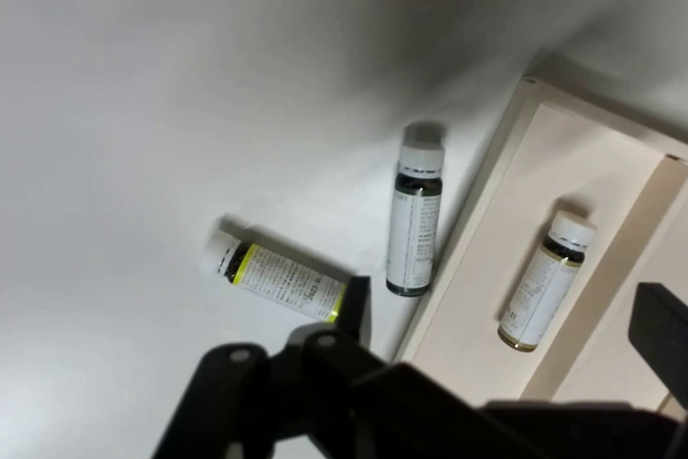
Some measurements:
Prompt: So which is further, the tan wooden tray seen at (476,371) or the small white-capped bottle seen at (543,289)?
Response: the tan wooden tray

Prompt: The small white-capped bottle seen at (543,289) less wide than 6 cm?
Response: yes

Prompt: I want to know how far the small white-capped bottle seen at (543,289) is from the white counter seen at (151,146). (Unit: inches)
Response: 8.4 in

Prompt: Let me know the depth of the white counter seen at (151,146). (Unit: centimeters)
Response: 24.4 cm

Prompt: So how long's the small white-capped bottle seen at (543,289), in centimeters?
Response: 8.0 cm

